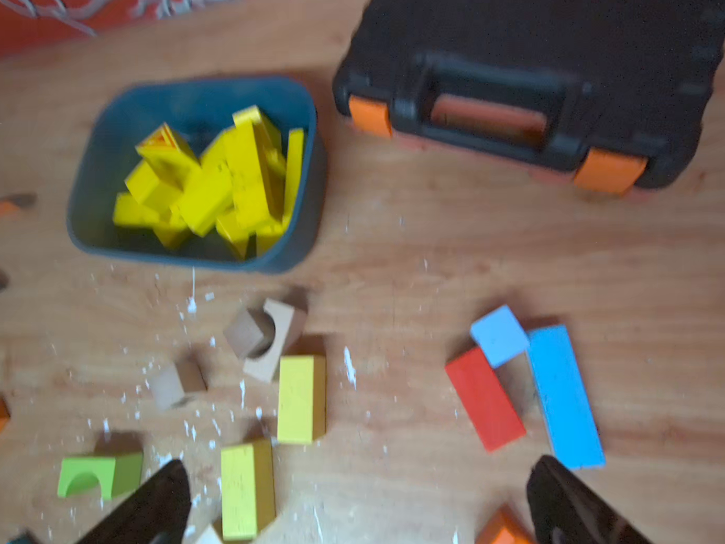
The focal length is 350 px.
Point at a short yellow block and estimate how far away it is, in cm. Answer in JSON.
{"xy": [245, 461], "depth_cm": 27.5}
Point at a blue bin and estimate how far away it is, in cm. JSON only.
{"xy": [196, 106], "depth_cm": 36.2}
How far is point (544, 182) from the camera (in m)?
0.296
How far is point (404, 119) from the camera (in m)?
0.287
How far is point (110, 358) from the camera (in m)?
0.370
